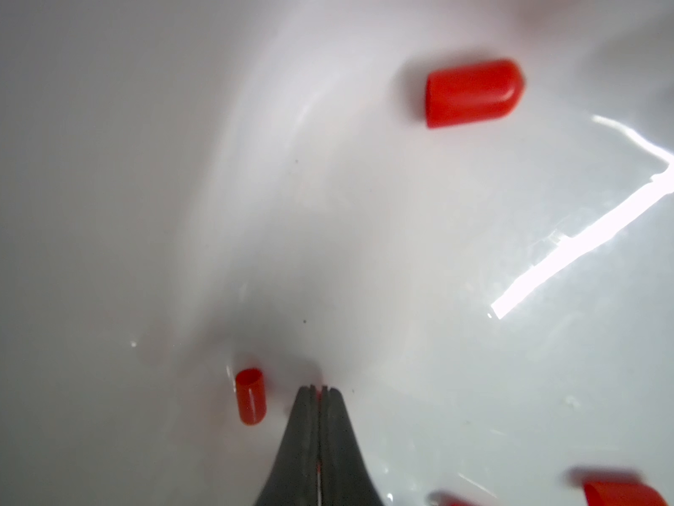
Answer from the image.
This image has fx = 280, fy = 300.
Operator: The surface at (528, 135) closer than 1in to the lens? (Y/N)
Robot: N
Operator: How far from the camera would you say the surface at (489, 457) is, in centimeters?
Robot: 10.3cm
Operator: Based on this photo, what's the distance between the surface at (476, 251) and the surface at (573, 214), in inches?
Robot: 0.9in
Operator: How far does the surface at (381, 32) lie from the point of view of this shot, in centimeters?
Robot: 6.1cm
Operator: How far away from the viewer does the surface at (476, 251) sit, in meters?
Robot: 0.077m
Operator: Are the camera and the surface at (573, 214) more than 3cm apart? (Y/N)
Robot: Y
